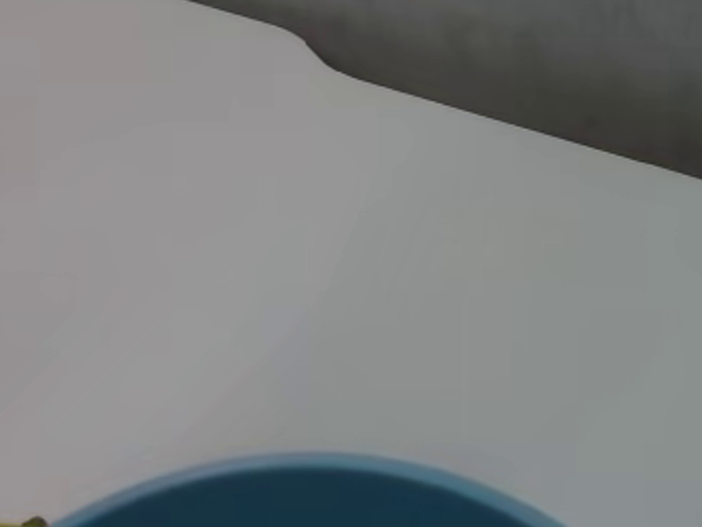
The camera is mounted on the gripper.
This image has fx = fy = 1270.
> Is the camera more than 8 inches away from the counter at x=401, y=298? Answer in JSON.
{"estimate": true}
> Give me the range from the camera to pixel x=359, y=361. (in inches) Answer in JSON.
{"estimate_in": 17.2}
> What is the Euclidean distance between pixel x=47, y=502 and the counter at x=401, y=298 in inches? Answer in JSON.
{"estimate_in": 5.7}
